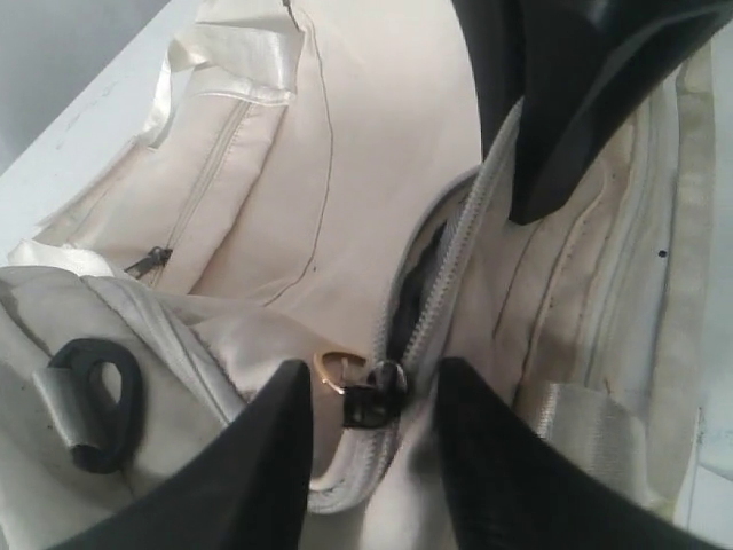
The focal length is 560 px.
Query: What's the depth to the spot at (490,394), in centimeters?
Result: approximately 10.0 centimeters
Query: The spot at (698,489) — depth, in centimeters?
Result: approximately 24.9 centimeters
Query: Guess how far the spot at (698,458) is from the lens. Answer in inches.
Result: approximately 10.0 inches
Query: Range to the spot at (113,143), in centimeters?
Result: approximately 51.8 centimeters
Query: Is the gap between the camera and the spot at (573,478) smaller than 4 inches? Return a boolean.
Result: true
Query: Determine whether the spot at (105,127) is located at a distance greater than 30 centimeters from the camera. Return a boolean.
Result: true
